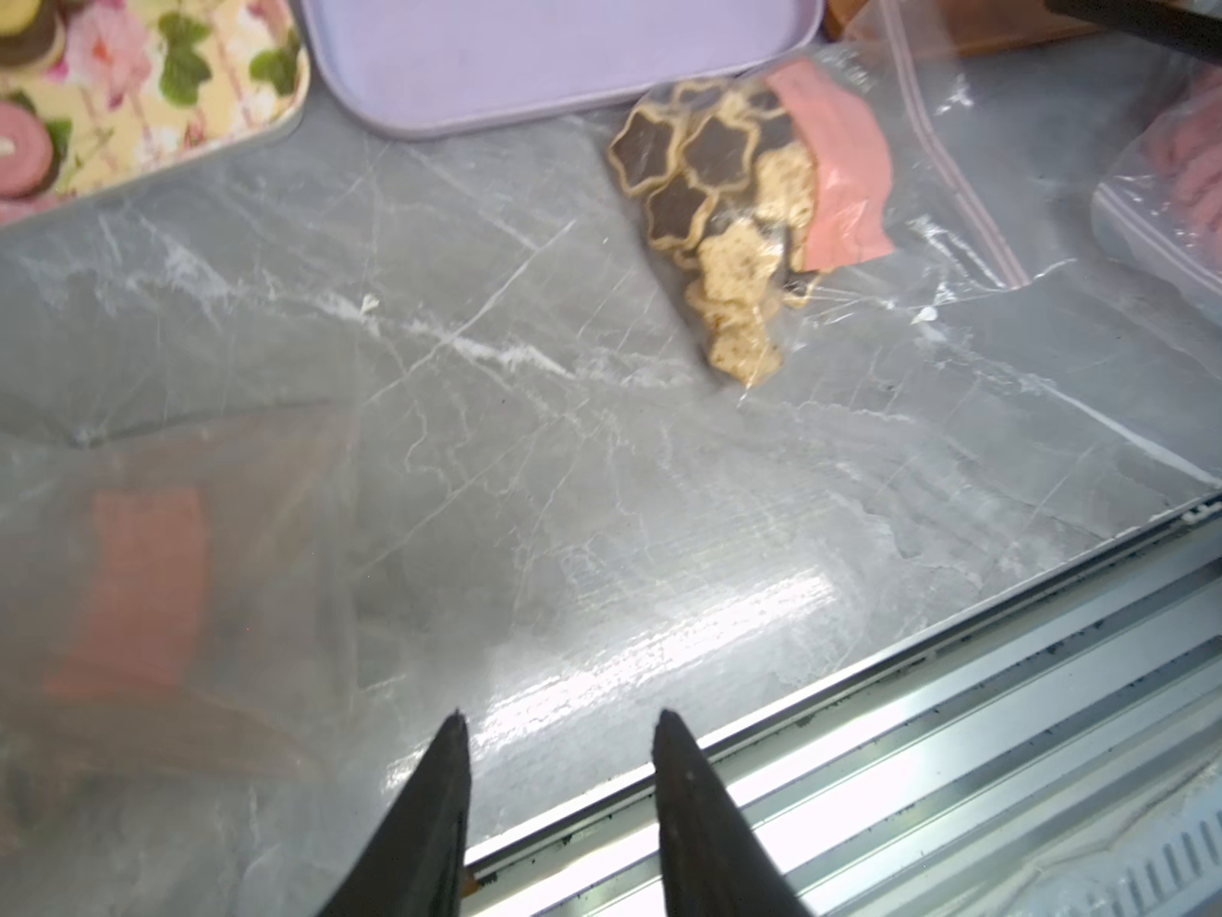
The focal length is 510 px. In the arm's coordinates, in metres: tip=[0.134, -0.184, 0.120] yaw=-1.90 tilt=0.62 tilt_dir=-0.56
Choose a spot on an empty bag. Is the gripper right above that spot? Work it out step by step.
Empty bag: pixel (127, 595)
Where the gripper would land: (524, 628)
Offset right in the picture ≈ -0.138 m
Offset up in the picture ≈ 0.015 m
Picture right, in the arm's axes = (cos(yaw), sin(yaw)) = (cos(-1.90), sin(-1.90)) = (-0.323, -0.946)
Picture up, in the arm's axes = (-sin(yaw), cos(yaw)) = (0.946, -0.323)
Move = offset right × picture right + offset up × picture up = -0.138 × (-0.323, -0.946) + 0.015 × (0.946, -0.323) = (0.059, 0.126) m
New position = tip + move = (0.134, -0.184) + (0.059, 0.126) = (0.193, -0.058) m
Distance to move = √(0.059² + 0.126²) = 0.139 m
Lined up (within 0.02 m)? 0.139 ≥ 0.02, so no
